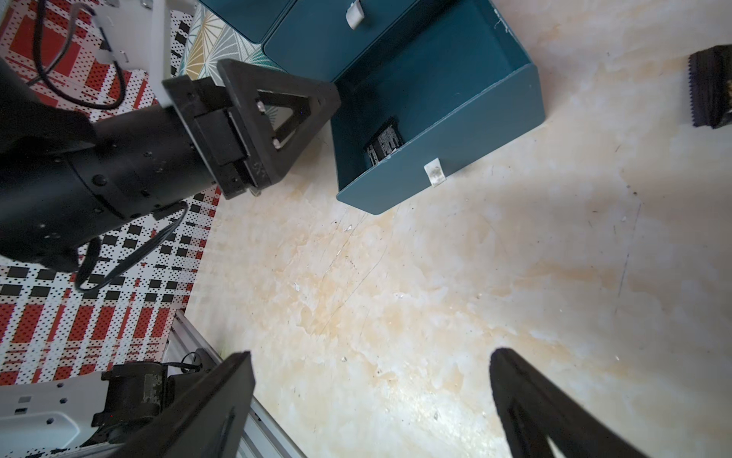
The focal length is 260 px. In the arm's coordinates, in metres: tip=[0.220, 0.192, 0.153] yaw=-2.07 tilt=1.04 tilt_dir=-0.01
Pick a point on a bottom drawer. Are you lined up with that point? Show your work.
Bottom drawer: pixel (448, 73)
Spot straight below the gripper: (486, 357)
Offset right in the image ≈ 0.009 m, ignoring height (the point only appears left of the landing spot because of the viewpoint)
Offset up in the image ≈ 0.265 m
Image right, in the arm's axes = (cos(yaw), sin(yaw)) = (cos(-2.07), sin(-2.07)) = (-0.479, -0.878)
Image up, in the arm's axes = (-sin(yaw), cos(yaw)) = (0.878, -0.479)
Move = offset right × image right + offset up × image up = 0.009 × (-0.479, -0.878) + 0.265 × (0.878, -0.479) = (0.228, -0.135) m
New position = tip + move = (0.220, 0.192) + (0.228, -0.135) = (0.448, 0.057) m
Distance to move = √(0.228² + (-0.135)²) = 0.265 m
Lined up (within 0.02 m)? 0.265 ≥ 0.02, so no
